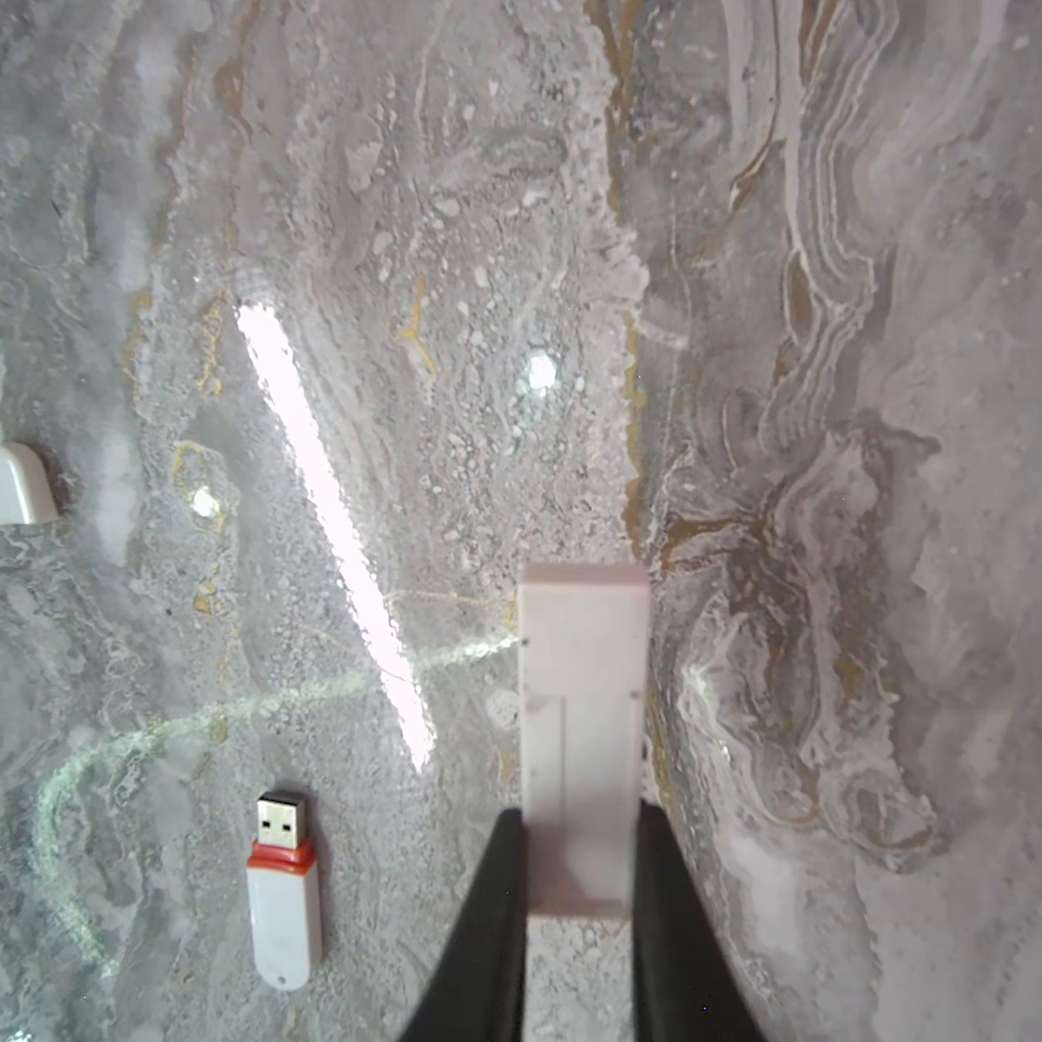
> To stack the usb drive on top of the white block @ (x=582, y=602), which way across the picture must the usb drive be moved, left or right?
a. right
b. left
a
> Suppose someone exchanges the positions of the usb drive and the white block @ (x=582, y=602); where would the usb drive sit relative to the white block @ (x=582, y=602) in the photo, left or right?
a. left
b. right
b
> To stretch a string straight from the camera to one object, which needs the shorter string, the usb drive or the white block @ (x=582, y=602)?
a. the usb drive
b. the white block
b
